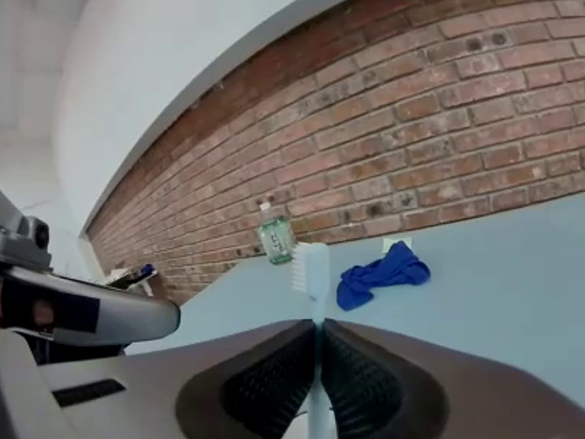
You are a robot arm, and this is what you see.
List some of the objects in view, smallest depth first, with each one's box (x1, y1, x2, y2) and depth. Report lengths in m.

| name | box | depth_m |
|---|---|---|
| blue cloth | [337, 241, 430, 310] | 0.395 |
| green transparent bottle | [257, 202, 295, 264] | 0.687 |

